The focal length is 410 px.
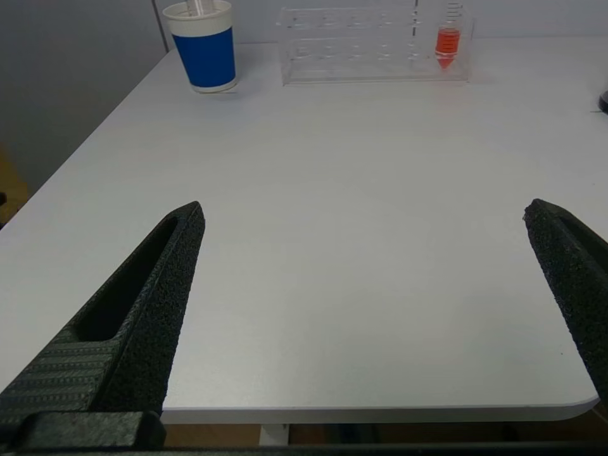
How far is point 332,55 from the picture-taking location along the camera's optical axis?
0.54 metres

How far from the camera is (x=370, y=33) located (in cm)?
55.3

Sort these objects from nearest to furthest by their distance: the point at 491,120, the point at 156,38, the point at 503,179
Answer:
the point at 503,179
the point at 491,120
the point at 156,38

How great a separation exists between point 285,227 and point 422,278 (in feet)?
0.36

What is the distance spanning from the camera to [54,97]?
0.83 meters

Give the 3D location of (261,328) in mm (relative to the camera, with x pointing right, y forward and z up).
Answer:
(-25, 249, -60)

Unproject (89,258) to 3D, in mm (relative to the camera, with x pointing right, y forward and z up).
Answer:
(-157, 314, -22)

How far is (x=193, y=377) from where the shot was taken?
230mm

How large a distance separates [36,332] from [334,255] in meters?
0.20

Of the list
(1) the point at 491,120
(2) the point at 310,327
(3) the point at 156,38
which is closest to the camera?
(2) the point at 310,327

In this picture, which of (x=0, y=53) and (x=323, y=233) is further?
(x=0, y=53)

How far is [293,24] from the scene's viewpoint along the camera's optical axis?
611 millimetres

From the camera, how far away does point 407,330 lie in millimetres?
237

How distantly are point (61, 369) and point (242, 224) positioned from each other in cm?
25.5

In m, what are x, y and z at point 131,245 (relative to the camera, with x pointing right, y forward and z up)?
(-0.129, 0.320, -0.013)

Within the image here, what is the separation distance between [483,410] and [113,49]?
79.4 cm

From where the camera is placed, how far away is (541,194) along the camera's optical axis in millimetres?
320

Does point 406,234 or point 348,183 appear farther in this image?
point 348,183

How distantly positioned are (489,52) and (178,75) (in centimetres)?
44.9

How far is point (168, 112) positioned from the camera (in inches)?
19.27

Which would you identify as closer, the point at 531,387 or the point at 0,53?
the point at 531,387

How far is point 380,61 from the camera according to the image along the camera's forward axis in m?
0.53
